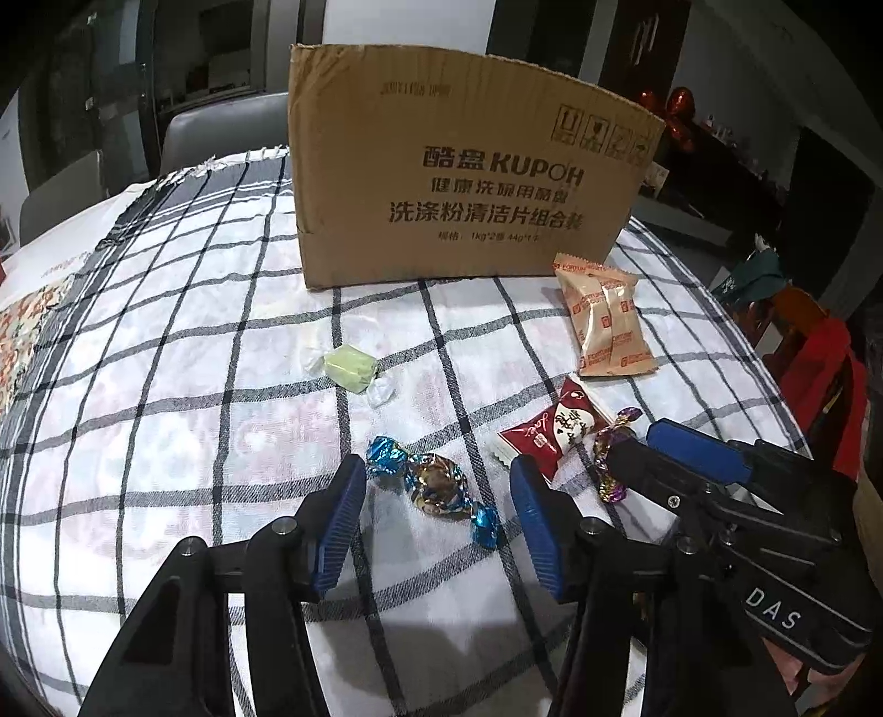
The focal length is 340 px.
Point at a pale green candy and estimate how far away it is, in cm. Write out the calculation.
Location: (351, 369)
Edge pixels: (339, 385), (358, 350)
Apparent size = √((358 − 339)² + (385 − 350)²) = 40 px
True size ≈ 1.9 cm
Depth = focal length × true size ÷ apparent size = 340 × 1.9 ÷ 40 = 16.1 cm
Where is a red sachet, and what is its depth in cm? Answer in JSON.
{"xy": [553, 432], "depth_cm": 13.9}
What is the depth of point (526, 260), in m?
0.223
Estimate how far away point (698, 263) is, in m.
2.130
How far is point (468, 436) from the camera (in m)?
0.153
